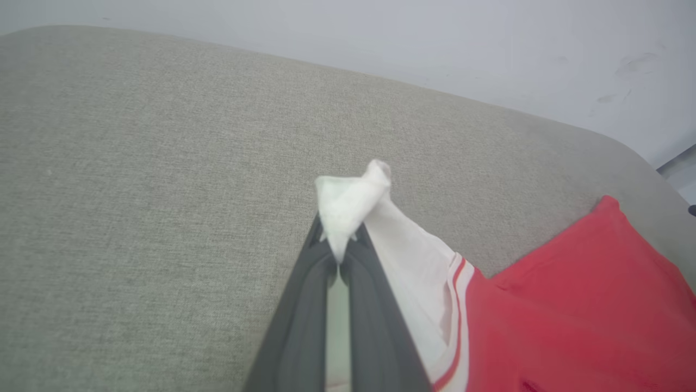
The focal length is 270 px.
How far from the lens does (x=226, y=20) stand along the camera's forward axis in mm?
487

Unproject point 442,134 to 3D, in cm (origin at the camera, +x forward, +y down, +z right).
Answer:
(32.6, -6.2, 11.6)

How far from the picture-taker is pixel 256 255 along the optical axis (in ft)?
0.59

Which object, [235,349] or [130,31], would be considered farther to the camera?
[130,31]

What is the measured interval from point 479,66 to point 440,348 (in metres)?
0.59

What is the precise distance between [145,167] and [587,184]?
488 millimetres

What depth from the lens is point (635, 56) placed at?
0.55m

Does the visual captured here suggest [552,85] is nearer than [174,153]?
No

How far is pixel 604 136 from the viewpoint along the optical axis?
1.535ft

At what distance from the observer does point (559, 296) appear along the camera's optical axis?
214 millimetres

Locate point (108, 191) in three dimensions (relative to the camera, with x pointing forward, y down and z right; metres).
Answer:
(0.182, 0.004, -0.167)

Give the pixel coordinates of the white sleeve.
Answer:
(348, 210)

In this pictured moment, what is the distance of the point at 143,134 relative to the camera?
0.22 m

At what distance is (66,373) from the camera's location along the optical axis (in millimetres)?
121

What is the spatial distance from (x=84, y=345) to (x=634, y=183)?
62.9 cm

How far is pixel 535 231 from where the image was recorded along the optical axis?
0.845ft

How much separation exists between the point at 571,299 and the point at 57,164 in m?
0.42

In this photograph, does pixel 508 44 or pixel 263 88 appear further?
pixel 508 44
